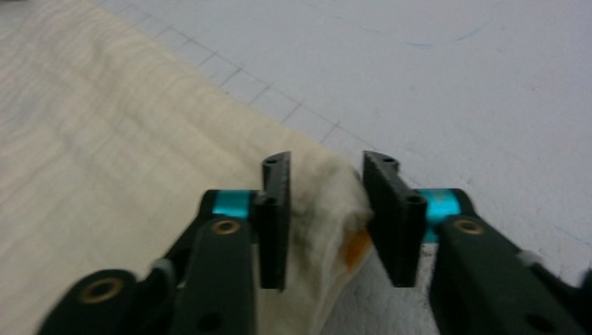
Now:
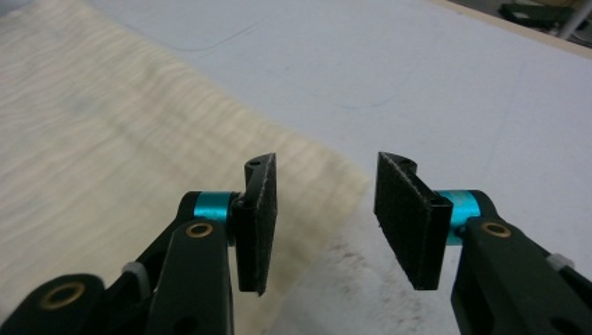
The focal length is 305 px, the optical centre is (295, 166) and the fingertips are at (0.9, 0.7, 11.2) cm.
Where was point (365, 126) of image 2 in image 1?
[443, 70]
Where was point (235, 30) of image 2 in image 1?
out of view
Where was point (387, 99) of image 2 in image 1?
[476, 30]
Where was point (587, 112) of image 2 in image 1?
out of view
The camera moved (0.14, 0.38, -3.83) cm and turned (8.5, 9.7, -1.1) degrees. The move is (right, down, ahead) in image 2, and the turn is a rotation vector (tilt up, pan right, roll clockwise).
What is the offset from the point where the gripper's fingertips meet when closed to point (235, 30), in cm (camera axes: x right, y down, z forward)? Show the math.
Same point in image 1: out of view, so can't triangulate
Depth by eye ≈ 25.2 cm
Right of the camera ≈ -5.0 cm
Down from the camera ≈ -11.4 cm
From the fingertips = (right, down, depth) - fingertips = (-5.0, -11.4, 25.2) - (0.9, 0.7, 11.2) = (-5.9, -12.1, 14.0) cm
Is that point where the fingertips would close? no
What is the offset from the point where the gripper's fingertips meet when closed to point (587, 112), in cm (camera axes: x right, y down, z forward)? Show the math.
Same point in image 1: out of view, so can't triangulate
Depth by eye ≈ 21.8 cm
Right of the camera = (x - centre x) × depth / focal length = (587 - 295) × 21.8 / 305 = 20.9 cm
Down from the camera = (y - centre y) × depth / focal length = (112 - 166) × 21.8 / 305 = -3.9 cm
From the fingertips = (right, down, depth) - fingertips = (20.9, -3.9, 21.8) - (0.9, 0.7, 11.2) = (20.0, -4.6, 10.6) cm
Is that point where the fingertips would close? no
